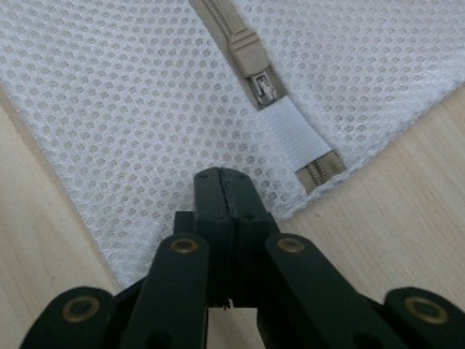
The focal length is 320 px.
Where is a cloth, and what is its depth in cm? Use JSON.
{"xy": [113, 72], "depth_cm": 11.9}
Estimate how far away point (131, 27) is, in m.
0.121
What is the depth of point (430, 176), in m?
0.113
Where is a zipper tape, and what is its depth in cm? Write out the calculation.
Pixel: (302, 145)
Endpoints: (274, 102), (312, 160)
Span in pixels = sqrt((312 - 274)^2 + (160 - 102)^2) = 69 px
Physical span: about 2.5 cm
Distance = focal length * physical span / span in pixels = 320 * 2.5 / 69 = 11.6 cm
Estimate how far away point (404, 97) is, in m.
0.116
